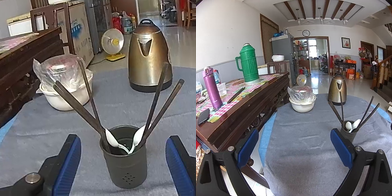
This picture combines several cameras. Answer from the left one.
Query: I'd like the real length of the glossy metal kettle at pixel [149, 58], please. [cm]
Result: approximately 24.9 cm
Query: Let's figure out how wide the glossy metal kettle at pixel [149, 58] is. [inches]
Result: approximately 5.4 in
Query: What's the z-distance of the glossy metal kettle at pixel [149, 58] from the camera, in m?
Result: approximately 0.642 m
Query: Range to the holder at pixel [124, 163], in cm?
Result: approximately 32.3 cm
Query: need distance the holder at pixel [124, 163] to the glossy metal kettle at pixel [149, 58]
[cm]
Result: approximately 39.3 cm
